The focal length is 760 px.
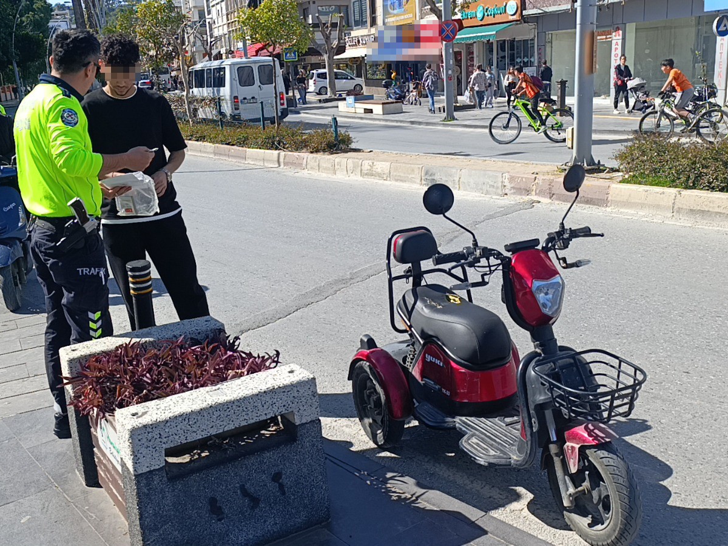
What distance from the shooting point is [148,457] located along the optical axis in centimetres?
259

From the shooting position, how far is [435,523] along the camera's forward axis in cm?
309

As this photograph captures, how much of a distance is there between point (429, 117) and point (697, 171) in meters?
16.7

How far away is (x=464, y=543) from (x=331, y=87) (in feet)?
122

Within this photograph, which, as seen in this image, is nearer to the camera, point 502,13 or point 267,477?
point 267,477

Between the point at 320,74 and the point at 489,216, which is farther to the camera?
the point at 320,74

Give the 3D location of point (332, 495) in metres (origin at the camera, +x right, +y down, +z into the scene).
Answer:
(-0.14, 0.98, 3.32)

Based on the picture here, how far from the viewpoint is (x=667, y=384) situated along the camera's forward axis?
14.0 ft

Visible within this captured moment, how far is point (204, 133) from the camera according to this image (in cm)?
1827

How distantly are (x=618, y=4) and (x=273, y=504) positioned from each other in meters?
25.6

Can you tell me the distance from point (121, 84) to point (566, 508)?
2.99m

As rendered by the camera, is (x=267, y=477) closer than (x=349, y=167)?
Yes

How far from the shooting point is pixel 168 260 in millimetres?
4231

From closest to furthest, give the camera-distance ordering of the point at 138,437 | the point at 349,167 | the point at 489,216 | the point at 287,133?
the point at 138,437 < the point at 489,216 < the point at 349,167 < the point at 287,133

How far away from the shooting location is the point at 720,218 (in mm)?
7715

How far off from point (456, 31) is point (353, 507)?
19283 mm

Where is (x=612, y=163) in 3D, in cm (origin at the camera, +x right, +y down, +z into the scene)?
(381, -168, 1179)

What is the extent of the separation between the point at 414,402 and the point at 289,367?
872 millimetres

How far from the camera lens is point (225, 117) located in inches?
891

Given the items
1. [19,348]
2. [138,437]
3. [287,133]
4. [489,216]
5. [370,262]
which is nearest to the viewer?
[138,437]

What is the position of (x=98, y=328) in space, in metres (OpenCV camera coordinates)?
(-1.34, 0.28, 3.77)

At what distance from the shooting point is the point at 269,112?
23.7 meters

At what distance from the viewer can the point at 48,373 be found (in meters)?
3.83
